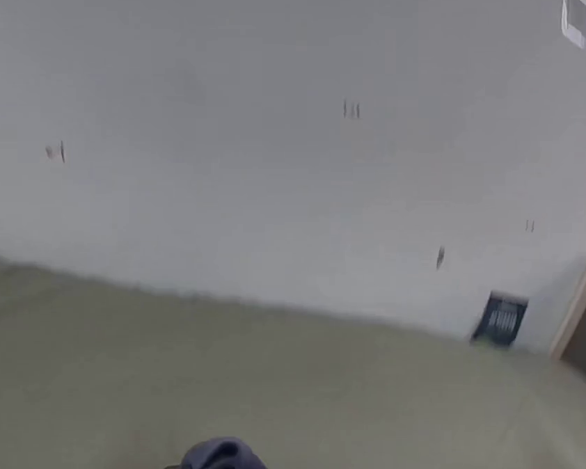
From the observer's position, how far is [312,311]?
92.8 cm

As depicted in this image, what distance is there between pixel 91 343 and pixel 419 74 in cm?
89.2

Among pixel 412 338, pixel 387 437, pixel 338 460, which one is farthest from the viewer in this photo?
pixel 412 338

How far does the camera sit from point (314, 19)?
31.37 inches

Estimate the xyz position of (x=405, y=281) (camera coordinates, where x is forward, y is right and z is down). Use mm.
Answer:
(1030, 300, 115)

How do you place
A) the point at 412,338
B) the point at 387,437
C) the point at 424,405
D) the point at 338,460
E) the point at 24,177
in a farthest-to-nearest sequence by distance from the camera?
the point at 412,338, the point at 24,177, the point at 424,405, the point at 387,437, the point at 338,460

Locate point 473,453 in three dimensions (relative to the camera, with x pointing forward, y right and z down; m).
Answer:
(0.584, 0.336, 0.355)

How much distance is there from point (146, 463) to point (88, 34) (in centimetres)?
83.4

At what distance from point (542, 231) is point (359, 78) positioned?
0.70 meters

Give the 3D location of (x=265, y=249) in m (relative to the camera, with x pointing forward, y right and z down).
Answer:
(0.937, -0.064, 0.035)

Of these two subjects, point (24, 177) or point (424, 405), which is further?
point (24, 177)

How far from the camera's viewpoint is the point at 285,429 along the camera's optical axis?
1.744ft

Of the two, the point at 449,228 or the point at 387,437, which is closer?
the point at 387,437

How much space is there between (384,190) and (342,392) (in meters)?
0.49

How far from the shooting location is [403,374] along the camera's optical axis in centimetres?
77.3

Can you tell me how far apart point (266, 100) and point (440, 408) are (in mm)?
714

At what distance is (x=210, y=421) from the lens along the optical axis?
50.3cm

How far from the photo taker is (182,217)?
88.0 centimetres

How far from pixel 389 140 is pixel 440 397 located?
563 millimetres

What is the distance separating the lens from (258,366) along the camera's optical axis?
661 millimetres

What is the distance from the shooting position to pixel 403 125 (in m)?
0.90

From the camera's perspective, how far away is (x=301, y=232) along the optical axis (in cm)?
93.9

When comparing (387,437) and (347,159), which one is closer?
(387,437)
